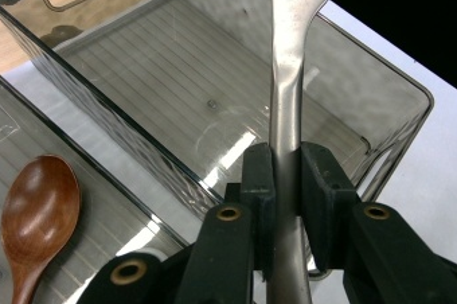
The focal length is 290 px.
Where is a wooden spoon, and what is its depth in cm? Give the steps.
Position in the image: (39, 215)
Edge pixels: (1, 220), (65, 242)
Size in the image = sqrt((65 - 1)**2 + (242 - 220)**2) = 68 px
Physical size ~ 3.8 cm
Depth = focal length * physical size / size in the image = 290 * 3.8 / 68 = 16.2 cm
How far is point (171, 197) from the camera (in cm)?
20.9
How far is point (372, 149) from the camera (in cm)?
25.6
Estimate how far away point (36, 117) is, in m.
0.213
